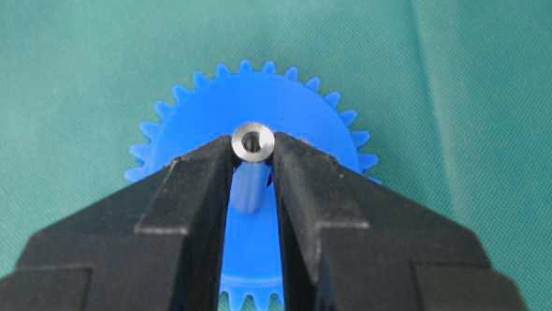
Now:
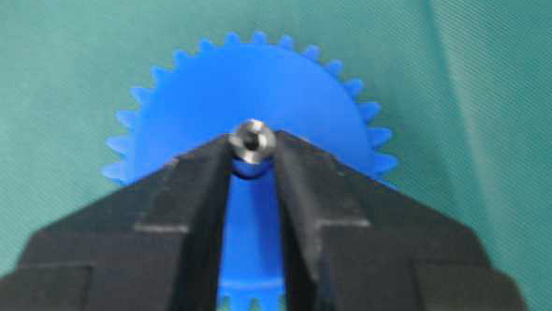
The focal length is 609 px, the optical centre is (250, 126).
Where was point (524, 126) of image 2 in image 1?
[495, 162]
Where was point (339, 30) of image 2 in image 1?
[339, 64]
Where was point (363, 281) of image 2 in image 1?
on the gripper
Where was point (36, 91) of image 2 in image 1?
[65, 98]
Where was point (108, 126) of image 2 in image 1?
[127, 134]
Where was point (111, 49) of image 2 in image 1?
[135, 65]
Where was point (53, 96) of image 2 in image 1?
[80, 103]
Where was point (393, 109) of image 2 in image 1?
[382, 138]
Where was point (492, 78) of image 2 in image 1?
[470, 117]
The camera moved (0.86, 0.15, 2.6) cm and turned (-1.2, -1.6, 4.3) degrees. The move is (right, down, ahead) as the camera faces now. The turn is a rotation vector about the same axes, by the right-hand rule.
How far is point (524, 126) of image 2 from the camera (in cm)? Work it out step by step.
In image 1: (495, 162)
Lens distortion: small
Corrected for the turn = (495, 162) rotated by (1.2, 1.6, -4.3) degrees = (516, 130)
Disparity in x = 516 - 524 = -8 px, too small to triangulate
Depth ~ 21.3 cm
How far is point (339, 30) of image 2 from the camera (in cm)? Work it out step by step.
In image 1: (339, 64)
Lens distortion: small
Corrected for the turn = (339, 64) rotated by (1.2, 1.6, -4.3) degrees = (351, 44)
Disparity in y = 44 - 30 = 14 px
Pixels from centre = 44 - 126 = -82 px
Depth = (focal length * move down - pixels from centre * move ahead) / disparity = (609 * 0.15 - (-82) * 2.6) / 14 = (91.35 - (-213.2)) / 14 = 304.55 / 14 = 21.8 cm
